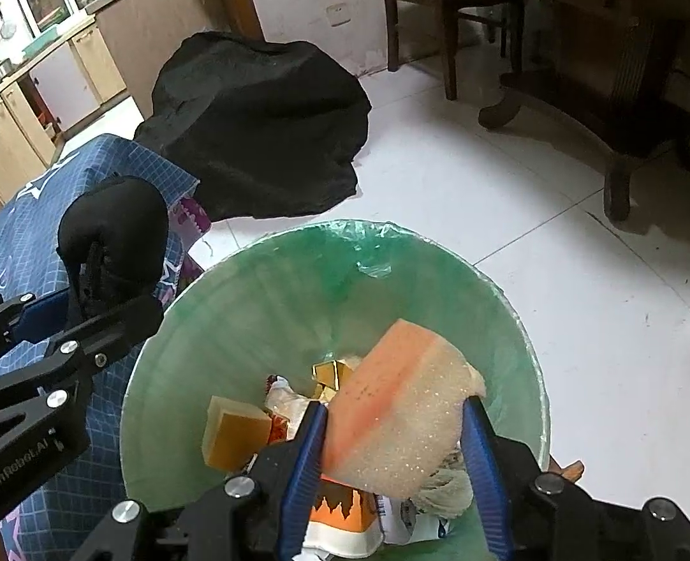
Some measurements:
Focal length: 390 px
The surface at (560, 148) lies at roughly 98 cm from the camera.
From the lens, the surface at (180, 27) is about 127 cm away.
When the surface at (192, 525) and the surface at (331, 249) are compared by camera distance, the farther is the surface at (331, 249).
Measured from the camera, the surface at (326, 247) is 25 cm away.
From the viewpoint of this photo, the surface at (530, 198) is 88 cm away.
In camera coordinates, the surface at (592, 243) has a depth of 76 cm.
